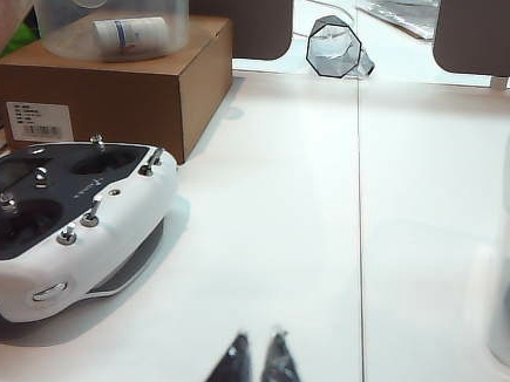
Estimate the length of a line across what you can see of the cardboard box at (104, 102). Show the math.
True span ≈ 25.4 cm
Edges: (5, 120), (230, 81)
Span in the image = sqrt((230 - 5)^2 + (120 - 81)^2) = 228 px
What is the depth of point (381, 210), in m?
0.454
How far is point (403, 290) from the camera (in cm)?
36.6
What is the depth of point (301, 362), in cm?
30.7
